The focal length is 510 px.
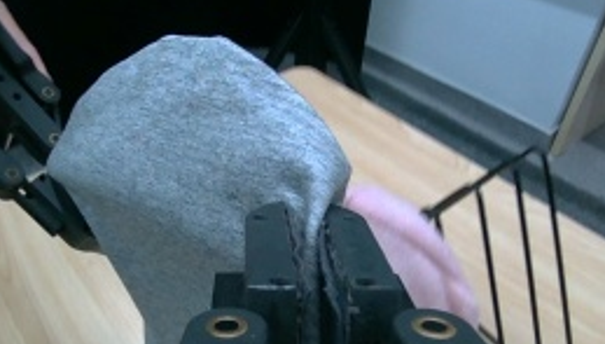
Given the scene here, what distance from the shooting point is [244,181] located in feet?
0.400

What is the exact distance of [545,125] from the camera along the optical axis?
152.9 cm

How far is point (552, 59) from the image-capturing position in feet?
4.721

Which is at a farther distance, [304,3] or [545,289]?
[304,3]

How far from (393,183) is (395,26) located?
136.7 centimetres

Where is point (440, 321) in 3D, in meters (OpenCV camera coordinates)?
(0.019, 0.021, 0.071)

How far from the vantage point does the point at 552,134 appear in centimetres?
152.3

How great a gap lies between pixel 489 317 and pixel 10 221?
1.543ft

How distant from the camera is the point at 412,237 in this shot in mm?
246

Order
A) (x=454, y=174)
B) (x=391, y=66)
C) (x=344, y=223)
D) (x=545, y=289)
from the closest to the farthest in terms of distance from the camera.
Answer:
(x=344, y=223) < (x=545, y=289) < (x=454, y=174) < (x=391, y=66)

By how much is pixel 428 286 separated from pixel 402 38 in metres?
1.661

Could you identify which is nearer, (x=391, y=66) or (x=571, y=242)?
(x=571, y=242)

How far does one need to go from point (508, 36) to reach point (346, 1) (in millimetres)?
476

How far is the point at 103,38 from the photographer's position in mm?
1406

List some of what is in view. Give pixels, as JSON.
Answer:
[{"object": "grey cloth", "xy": [197, 153]}]

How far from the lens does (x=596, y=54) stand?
1358mm

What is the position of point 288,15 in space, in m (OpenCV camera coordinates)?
(-0.053, -0.536, 1.797)

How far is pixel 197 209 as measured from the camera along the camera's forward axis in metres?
0.126
